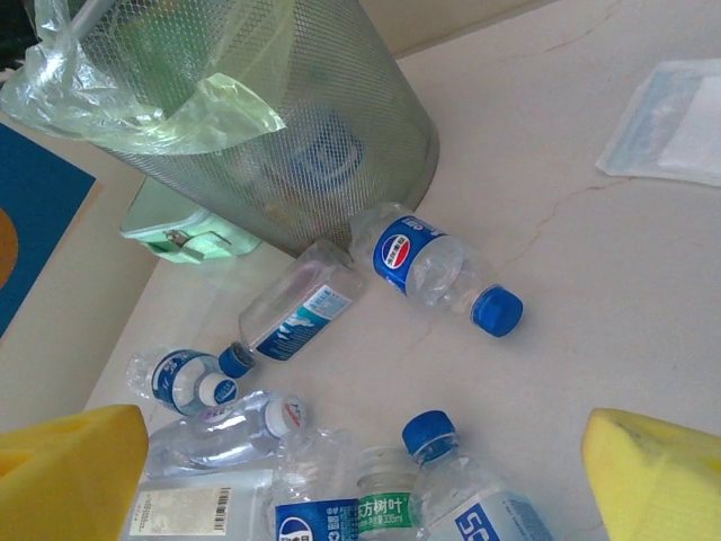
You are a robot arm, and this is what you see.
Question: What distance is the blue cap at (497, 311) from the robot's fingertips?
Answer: 20.5 cm

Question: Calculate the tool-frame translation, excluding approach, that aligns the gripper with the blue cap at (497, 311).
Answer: right 8.5 cm / down 7.6 cm

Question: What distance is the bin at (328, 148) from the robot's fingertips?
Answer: 27.7 cm

